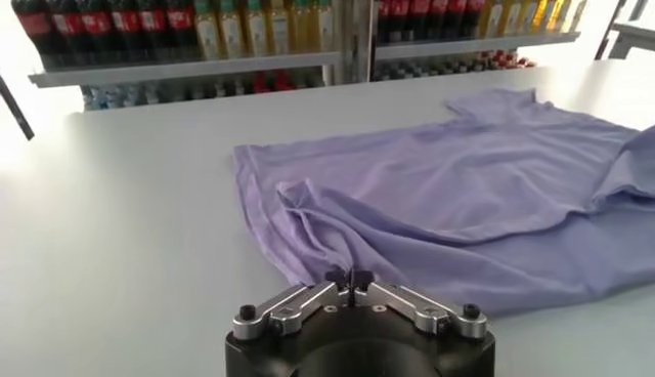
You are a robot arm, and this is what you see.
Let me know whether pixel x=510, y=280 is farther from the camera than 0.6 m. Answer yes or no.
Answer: no
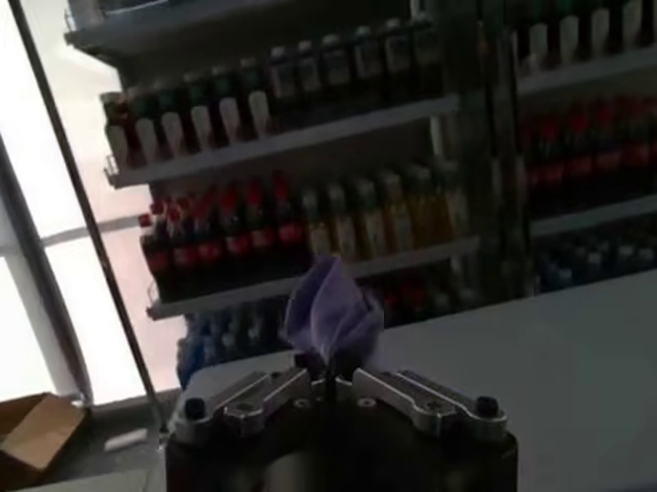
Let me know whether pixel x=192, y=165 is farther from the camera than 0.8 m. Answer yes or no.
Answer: yes
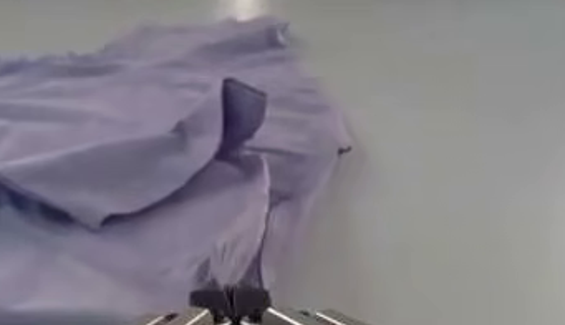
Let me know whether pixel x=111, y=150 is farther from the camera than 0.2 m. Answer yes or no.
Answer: yes
